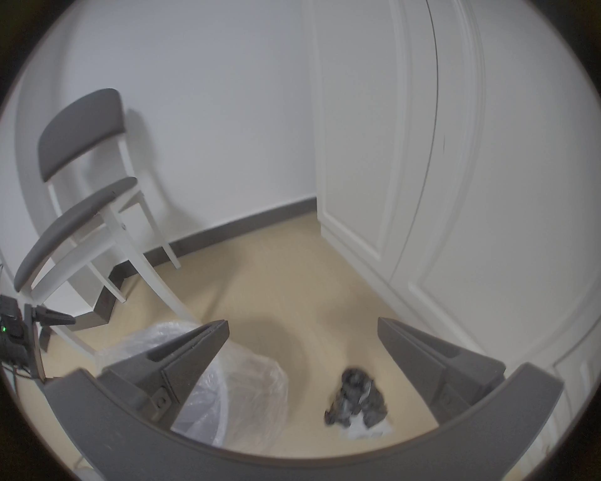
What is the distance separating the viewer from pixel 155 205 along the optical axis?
0.540m

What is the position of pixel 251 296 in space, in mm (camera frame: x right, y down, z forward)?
(-164, 185, 518)

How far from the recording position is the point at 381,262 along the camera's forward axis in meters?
0.410

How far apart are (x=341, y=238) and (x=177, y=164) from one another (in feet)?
2.306

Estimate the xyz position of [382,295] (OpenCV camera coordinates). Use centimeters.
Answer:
(26.0, 17.1, 46.4)

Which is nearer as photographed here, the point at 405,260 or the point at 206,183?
the point at 405,260

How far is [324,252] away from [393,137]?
48.7 centimetres

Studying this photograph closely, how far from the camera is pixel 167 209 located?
0.572 meters

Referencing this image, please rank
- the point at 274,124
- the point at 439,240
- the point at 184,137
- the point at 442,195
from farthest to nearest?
1. the point at 274,124
2. the point at 184,137
3. the point at 439,240
4. the point at 442,195

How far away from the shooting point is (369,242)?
442 millimetres

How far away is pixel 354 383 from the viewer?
0.192 meters

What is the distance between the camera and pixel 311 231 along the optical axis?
790mm

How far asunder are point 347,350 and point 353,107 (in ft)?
1.944

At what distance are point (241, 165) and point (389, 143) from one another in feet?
1.894

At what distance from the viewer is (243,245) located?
74.1cm

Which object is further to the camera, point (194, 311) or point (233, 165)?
point (233, 165)

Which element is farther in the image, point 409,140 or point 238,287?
point 238,287

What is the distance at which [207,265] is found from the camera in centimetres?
65.2

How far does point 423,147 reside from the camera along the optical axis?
207 millimetres

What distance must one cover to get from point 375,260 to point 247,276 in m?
0.446

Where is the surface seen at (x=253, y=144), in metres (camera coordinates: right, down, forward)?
(-0.195, -0.403, 0.599)

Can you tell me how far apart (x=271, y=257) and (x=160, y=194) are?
0.549m

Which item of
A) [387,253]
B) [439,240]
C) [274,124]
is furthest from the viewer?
[274,124]
